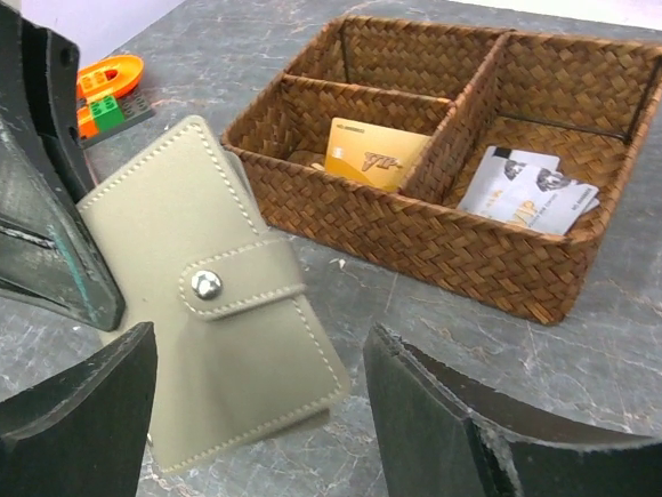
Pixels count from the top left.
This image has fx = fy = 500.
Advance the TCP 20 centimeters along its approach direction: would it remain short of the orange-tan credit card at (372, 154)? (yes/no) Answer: yes
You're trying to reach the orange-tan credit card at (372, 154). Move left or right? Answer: right
